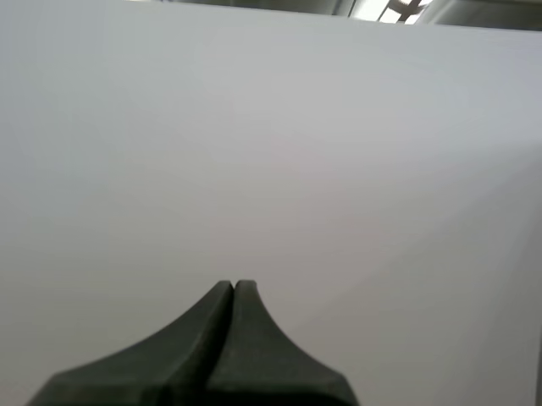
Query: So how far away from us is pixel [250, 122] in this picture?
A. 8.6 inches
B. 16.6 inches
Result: B. 16.6 inches
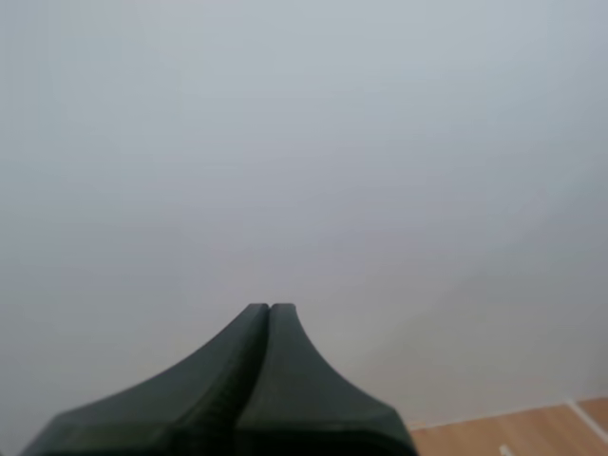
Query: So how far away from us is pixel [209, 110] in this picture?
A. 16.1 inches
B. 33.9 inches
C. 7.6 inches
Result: A. 16.1 inches
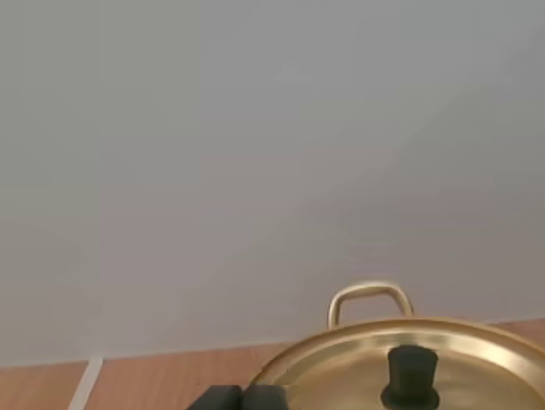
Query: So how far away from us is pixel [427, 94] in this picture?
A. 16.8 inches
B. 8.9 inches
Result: A. 16.8 inches
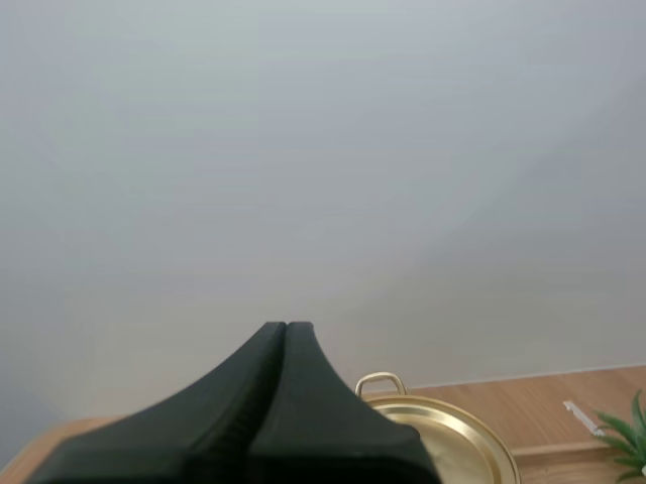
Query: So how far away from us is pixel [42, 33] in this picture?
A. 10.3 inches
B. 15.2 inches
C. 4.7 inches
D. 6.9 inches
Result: B. 15.2 inches
